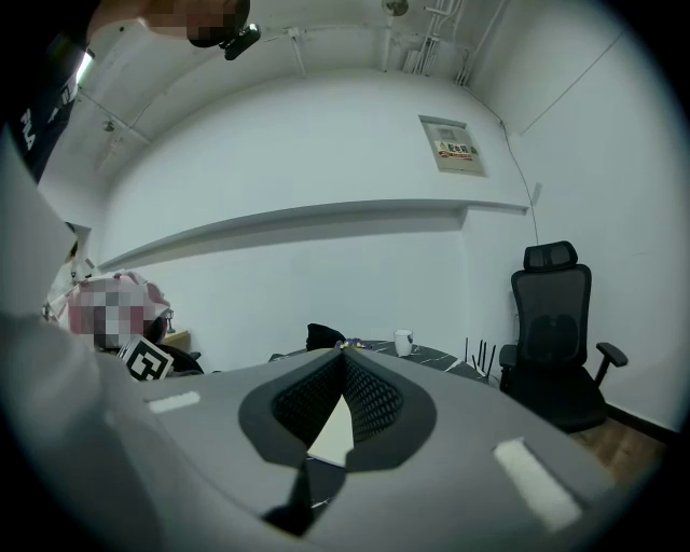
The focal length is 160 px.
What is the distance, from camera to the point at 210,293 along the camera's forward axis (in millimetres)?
969

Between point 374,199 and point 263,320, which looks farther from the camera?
point 263,320

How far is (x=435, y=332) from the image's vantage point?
0.934 metres

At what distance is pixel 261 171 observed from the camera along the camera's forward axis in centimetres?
84.9

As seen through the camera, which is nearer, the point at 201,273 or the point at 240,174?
the point at 240,174

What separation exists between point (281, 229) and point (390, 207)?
69.0cm

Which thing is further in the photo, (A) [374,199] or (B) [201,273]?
(B) [201,273]

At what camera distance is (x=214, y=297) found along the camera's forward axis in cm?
96.7

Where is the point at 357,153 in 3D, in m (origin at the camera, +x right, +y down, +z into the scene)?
(0.067, -0.706, 0.844)

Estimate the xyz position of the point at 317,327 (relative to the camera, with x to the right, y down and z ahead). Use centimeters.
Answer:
(-13.0, 25.0, 71.5)

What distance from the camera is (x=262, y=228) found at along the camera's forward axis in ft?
3.227

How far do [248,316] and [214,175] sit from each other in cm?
102.4

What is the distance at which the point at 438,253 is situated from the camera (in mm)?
959

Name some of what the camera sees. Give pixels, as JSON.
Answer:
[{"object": "notebook", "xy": [336, 433]}]

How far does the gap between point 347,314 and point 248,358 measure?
2.488ft

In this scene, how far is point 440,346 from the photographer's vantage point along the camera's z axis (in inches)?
36.51

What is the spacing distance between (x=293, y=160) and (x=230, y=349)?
133.2 centimetres

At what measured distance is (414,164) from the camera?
2.740 ft
